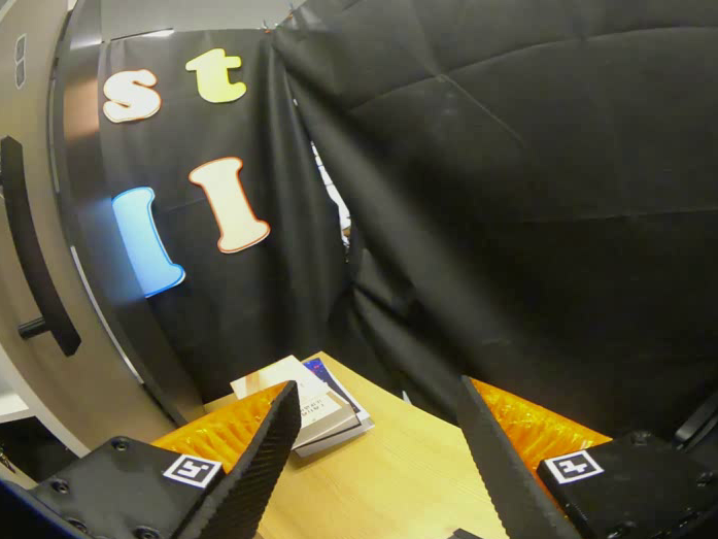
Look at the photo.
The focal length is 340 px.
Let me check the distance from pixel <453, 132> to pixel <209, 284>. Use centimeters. 75.4 cm
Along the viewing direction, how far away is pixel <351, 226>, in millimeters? 1093 mm
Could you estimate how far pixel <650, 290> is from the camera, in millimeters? 402 mm
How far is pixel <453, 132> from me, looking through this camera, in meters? 0.594 m
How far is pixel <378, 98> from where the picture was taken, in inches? 27.9 in
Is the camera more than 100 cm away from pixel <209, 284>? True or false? False
